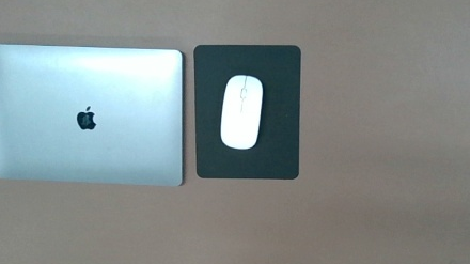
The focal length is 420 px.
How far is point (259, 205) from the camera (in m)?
0.674
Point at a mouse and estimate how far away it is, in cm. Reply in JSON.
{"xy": [244, 93], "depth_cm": 62.9}
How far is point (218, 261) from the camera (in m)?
0.690
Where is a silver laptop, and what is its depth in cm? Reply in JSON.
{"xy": [82, 113], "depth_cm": 64.4}
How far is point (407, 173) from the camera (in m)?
0.663
